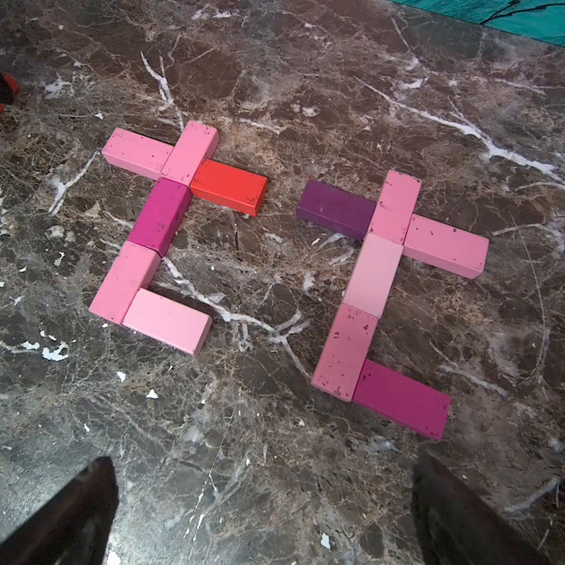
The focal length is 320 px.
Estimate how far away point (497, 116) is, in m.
0.303
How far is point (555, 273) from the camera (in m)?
0.256
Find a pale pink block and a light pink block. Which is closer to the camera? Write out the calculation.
Pale pink block: pixel (442, 246), depth ≈ 25.0 cm
Light pink block: pixel (195, 148), depth ≈ 28.4 cm
Comparison: 25.0 < 28.4
Closer to the camera: pale pink block
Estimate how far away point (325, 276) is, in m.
0.261
